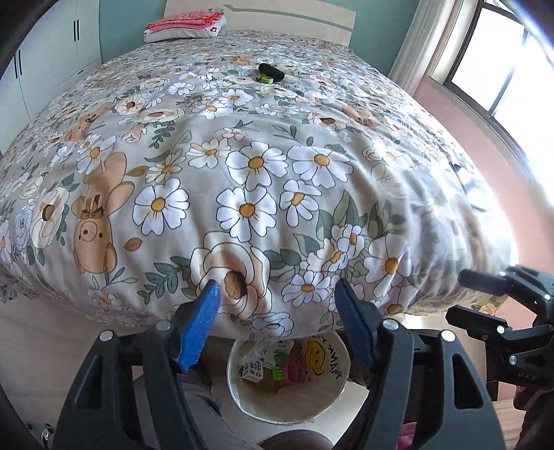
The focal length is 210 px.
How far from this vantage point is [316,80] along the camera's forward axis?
500mm

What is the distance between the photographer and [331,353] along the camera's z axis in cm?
41.3

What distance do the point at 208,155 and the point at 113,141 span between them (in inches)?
6.80

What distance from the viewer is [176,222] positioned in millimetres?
184

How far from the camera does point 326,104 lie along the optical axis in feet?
1.337

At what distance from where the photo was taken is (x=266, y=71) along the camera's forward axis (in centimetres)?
45.0

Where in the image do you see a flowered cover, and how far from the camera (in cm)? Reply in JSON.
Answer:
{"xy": [249, 180], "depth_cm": 22.1}

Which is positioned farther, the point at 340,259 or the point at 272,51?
the point at 272,51

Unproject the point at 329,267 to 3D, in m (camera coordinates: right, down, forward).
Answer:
(0.052, 0.038, 0.211)

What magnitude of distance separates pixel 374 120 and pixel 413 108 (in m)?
0.436

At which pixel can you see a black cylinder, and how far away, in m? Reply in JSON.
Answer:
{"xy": [271, 72], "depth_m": 0.442}

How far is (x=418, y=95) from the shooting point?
1.300 m

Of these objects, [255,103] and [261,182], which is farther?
[255,103]

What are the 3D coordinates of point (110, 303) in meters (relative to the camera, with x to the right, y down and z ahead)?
(-0.192, 0.083, 0.173)

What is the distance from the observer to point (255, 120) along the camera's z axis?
29.7 cm

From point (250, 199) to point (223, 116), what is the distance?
0.178m

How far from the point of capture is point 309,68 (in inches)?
23.61

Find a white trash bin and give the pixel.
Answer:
(242,391)

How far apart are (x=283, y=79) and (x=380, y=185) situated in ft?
1.383

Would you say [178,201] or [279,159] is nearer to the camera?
[178,201]
